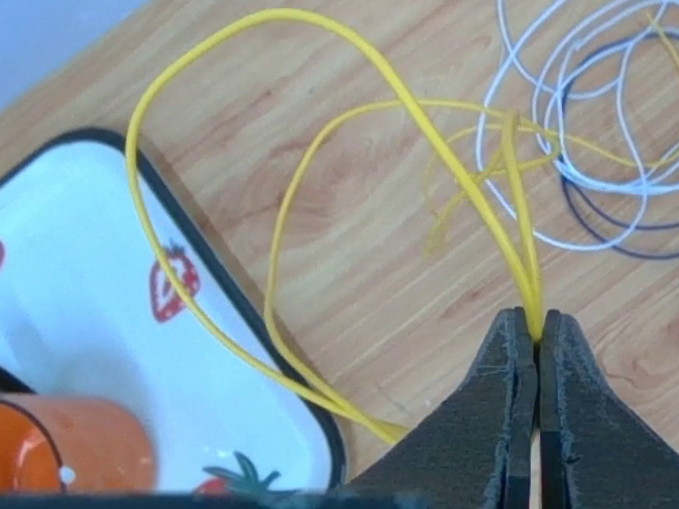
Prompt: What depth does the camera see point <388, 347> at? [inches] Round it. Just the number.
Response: 19

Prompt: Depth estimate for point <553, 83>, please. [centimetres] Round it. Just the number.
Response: 47

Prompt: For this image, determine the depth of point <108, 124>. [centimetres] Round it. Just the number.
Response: 55

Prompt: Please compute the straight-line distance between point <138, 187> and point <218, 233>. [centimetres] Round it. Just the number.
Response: 5

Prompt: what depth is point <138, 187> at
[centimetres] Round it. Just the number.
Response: 53

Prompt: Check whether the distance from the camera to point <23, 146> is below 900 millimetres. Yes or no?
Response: yes

